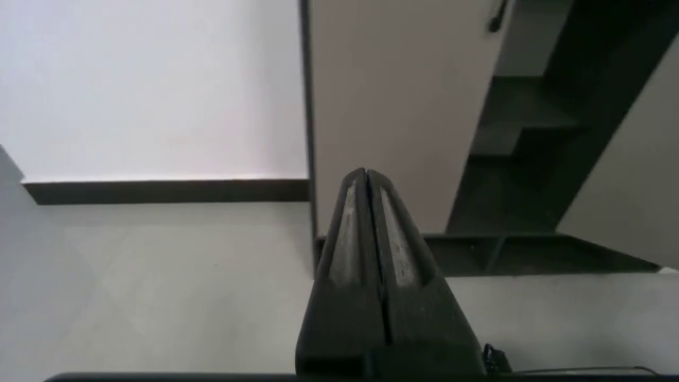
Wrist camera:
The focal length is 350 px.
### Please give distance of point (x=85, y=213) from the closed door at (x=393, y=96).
62.1cm

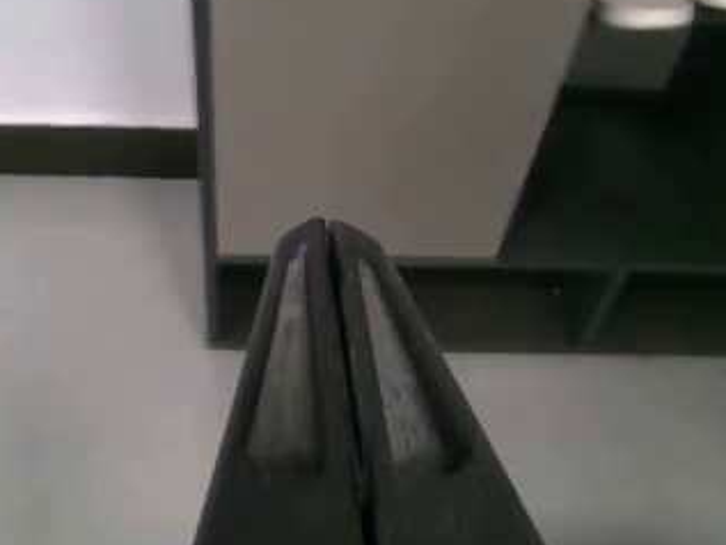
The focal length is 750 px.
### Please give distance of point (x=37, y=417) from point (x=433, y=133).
32.0cm

